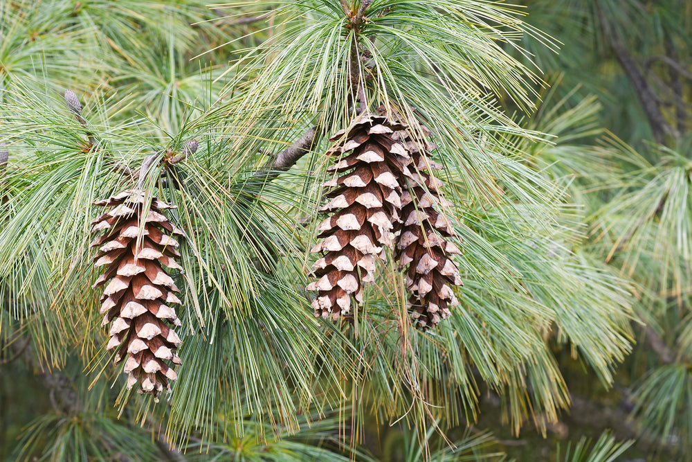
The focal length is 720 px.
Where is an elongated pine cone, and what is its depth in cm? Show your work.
Location: (139, 287)
Edges: (129, 189), (153, 395)
Size in the image = √((153 - 129)² + (395 - 189)²) = 207 px
Real size ≈ 14.5 cm
Depth = focal length × real size / size in the image = 720 × 14.5 / 207 = 50.4 cm
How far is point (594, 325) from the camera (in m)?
0.726
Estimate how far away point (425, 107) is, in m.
0.530
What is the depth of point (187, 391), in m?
0.577
